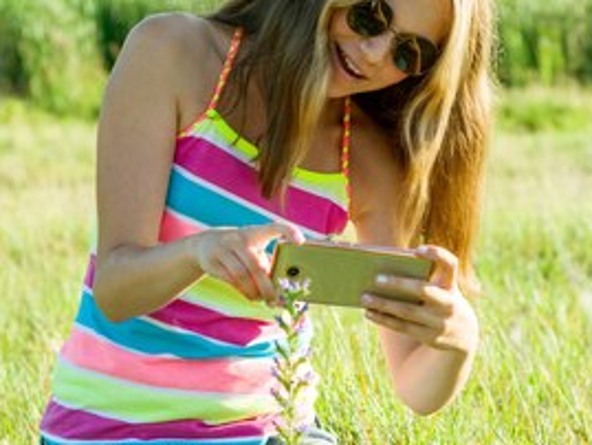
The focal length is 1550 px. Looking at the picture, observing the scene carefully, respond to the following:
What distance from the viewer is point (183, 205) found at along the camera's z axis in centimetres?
261

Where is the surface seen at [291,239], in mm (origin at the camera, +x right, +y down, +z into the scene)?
(-6, 23, 2190)

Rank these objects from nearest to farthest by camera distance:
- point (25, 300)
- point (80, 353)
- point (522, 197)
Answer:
point (80, 353) < point (25, 300) < point (522, 197)

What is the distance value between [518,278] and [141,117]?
103 inches

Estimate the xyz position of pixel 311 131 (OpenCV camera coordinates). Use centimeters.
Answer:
(3, -15, 257)

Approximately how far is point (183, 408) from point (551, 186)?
500 cm

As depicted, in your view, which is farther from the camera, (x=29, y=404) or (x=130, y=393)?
(x=29, y=404)

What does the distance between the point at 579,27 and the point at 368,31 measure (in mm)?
9674

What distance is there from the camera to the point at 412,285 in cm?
230

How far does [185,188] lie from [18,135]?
23.4 ft

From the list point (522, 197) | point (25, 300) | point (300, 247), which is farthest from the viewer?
point (522, 197)

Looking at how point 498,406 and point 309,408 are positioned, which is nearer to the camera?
point 309,408

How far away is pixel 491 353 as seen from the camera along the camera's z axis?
139 inches

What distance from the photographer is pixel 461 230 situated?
2.83m

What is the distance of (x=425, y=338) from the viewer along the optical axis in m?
2.38

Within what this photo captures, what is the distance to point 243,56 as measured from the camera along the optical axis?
8.72 feet

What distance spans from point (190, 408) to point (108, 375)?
0.15 m

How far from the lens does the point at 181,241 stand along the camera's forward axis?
2316 mm

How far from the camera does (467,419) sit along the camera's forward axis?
3029mm

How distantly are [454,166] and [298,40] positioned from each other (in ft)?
1.35

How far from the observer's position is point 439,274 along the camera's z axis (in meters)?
2.35

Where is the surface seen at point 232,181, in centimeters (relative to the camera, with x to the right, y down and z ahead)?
(-11, -7, 261)

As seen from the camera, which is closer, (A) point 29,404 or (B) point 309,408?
(B) point 309,408
